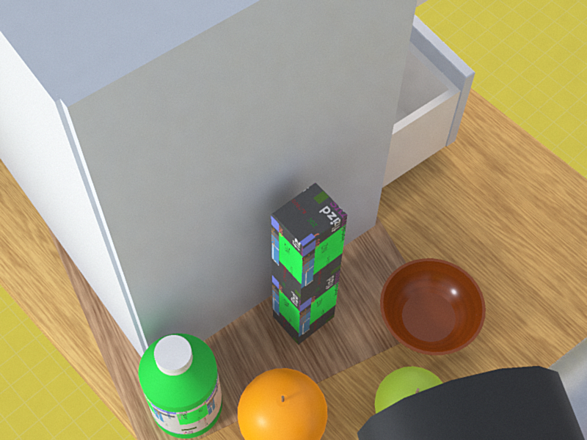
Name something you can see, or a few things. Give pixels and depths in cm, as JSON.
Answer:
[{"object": "box", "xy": [307, 261], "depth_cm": 75.2}, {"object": "bowl", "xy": [432, 306], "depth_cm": 92.2}]

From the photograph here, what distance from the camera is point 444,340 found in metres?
0.90

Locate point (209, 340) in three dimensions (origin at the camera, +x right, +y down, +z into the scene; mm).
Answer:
(-81, 116, 906)

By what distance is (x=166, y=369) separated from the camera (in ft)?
2.46

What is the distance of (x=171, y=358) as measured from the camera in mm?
755

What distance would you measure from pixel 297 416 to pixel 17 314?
1.16 meters

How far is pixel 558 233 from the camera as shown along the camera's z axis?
969 mm

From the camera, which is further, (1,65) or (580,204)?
(580,204)

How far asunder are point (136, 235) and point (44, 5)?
0.608 ft

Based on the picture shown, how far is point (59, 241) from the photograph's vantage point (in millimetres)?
951

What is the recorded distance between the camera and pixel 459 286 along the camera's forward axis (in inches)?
36.15

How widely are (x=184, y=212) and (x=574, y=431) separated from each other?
1.149 ft

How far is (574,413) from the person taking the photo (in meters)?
0.45

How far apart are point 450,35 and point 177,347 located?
62.17 inches

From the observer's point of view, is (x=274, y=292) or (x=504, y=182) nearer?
(x=274, y=292)

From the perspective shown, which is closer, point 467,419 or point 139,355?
point 467,419

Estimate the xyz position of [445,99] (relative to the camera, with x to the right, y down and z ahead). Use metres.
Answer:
(0.147, -0.117, 0.908)

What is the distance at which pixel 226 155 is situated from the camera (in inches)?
26.18
